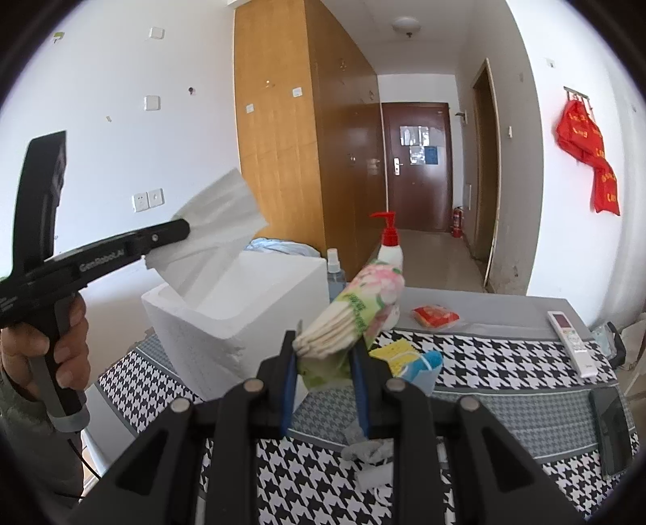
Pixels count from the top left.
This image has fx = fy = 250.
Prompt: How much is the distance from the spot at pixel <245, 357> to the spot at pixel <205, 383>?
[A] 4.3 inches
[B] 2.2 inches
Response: [A]

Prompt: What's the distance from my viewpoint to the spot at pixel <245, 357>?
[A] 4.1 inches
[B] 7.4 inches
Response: [B]

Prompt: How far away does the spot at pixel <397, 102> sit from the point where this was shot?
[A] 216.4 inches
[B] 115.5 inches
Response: [B]

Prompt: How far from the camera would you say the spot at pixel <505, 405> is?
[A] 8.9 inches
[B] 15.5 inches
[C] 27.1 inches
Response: [A]

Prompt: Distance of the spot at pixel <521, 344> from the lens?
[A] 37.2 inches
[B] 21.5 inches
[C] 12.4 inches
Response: [C]

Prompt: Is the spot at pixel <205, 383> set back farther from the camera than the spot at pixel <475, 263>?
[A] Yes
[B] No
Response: [B]

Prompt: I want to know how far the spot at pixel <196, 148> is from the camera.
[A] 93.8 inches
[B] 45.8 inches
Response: [B]

